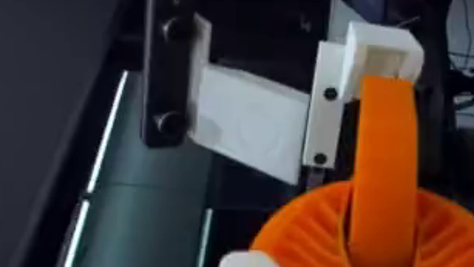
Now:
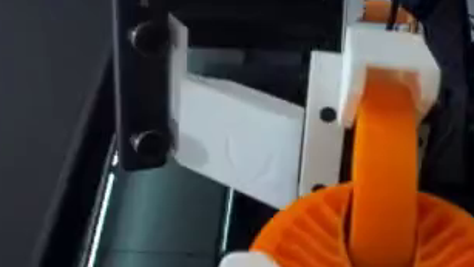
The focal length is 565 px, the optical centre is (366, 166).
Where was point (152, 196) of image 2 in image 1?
[130, 220]
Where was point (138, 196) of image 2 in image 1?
[116, 220]
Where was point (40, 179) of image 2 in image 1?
[19, 199]
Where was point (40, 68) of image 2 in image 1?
[25, 89]
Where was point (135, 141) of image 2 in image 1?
[158, 120]
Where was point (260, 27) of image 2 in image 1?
[245, 56]
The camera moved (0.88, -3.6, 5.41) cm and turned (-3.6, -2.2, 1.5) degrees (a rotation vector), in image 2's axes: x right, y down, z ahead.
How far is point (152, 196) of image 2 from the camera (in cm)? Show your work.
Match in image 1: (130, 220)
Lens distortion: small
Corrected for the turn = (130, 220) rotated by (3.6, 2.2, -1.5) degrees = (157, 190)
Parallax in y = 190 - 196 = -6 px, too small to triangulate
Depth by eye ≈ 316.0 cm
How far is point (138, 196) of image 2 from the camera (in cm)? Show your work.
Match in image 1: (116, 220)
Lens distortion: small
Corrected for the turn = (116, 220) rotated by (3.6, 2.2, -1.5) degrees = (144, 190)
Parallax in x = 144 - 138 = 6 px, too small to triangulate
Depth by eye ≈ 315.0 cm
